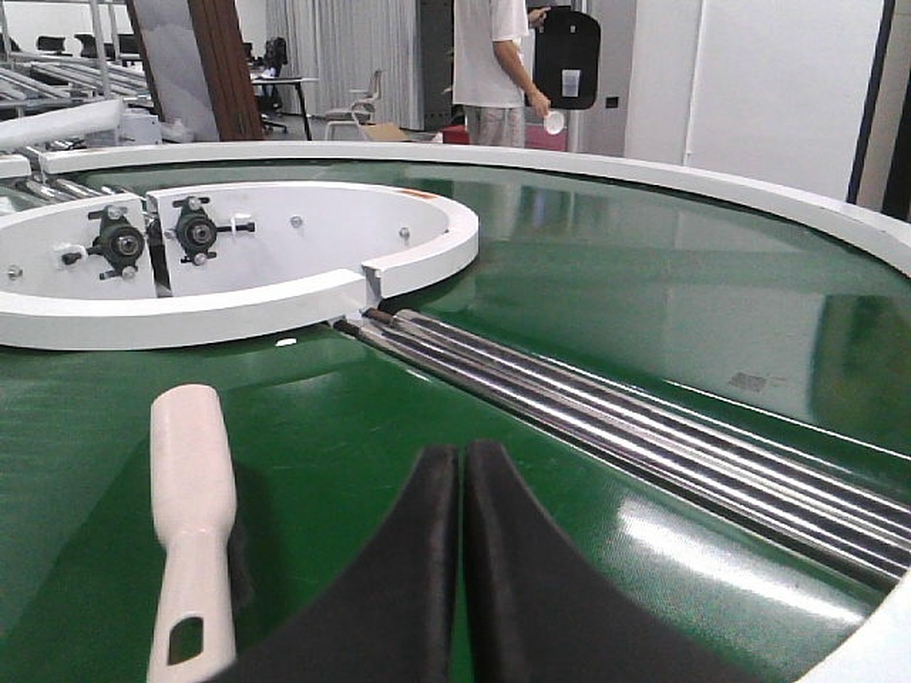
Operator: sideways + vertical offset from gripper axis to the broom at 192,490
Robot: left 120 mm / down 121 mm
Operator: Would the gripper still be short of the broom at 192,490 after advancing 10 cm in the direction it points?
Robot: yes
